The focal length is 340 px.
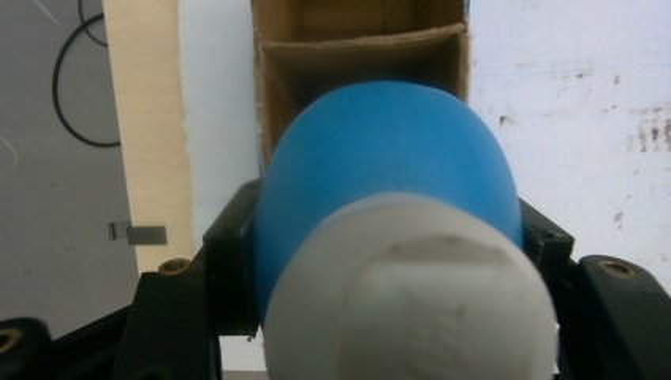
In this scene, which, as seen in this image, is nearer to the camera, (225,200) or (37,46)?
(225,200)

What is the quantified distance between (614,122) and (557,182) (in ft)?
0.235

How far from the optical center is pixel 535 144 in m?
0.317

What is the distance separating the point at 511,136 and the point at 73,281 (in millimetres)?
1343

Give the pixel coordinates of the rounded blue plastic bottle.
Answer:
(380,167)

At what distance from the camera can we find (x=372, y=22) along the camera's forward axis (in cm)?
31.0

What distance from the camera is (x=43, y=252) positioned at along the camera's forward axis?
3.634ft

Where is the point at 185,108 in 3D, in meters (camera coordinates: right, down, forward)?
(-0.152, -0.083, 0.347)

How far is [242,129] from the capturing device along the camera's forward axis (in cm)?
34.3

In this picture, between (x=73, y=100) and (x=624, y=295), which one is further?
(x=73, y=100)

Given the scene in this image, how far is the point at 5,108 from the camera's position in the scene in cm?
104.5

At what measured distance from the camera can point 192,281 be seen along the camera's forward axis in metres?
0.068

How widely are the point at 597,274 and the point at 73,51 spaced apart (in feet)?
4.324

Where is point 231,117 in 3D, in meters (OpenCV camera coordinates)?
(-0.104, -0.072, 0.342)

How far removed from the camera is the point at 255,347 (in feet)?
1.237

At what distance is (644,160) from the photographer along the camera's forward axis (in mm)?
313

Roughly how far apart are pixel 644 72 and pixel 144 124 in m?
0.479

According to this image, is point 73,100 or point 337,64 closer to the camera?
point 337,64
